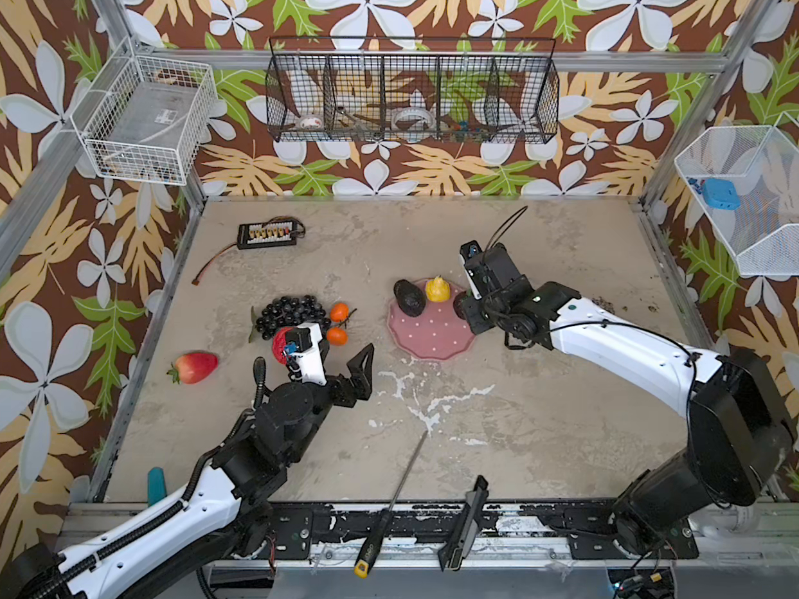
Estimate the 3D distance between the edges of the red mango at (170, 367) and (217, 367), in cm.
8.4
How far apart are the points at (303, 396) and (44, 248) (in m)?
0.472
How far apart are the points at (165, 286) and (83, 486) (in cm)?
43.4
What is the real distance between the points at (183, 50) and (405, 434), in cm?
85.9
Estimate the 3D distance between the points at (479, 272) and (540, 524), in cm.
44.0
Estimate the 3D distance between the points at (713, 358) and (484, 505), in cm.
47.2
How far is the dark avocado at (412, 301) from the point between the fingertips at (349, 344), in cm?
20.5
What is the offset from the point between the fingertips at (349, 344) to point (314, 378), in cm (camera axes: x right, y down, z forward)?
-4.2, 3.0, -9.9
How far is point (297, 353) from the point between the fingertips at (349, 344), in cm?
14.1
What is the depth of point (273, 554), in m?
0.736
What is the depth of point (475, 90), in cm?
98.6
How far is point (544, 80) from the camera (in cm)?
96.0
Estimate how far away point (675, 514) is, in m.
0.591
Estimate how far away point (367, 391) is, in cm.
72.4
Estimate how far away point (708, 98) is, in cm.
100.8
